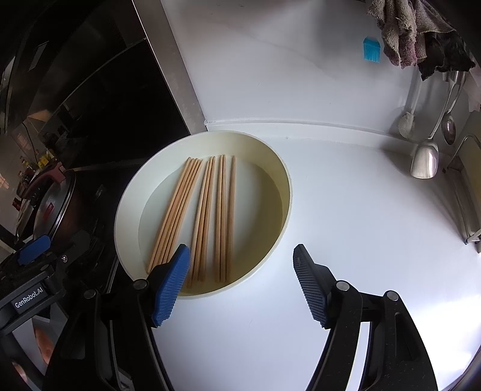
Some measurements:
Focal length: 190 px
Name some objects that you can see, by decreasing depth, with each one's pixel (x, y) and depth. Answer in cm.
black gas stove: [102, 187], 36.6 cm
cream round pan: [263, 192], 30.1 cm
wooden chopstick: [231, 201], 30.0 cm
wooden chopstick: [171, 248], 27.5 cm
wooden chopstick: [159, 256], 27.1 cm
wooden chopstick: [217, 251], 26.2 cm
wooden chopstick: [194, 261], 25.9 cm
wooden chopstick: [202, 275], 24.6 cm
blue silicone brush: [170, 276], 8.4 cm

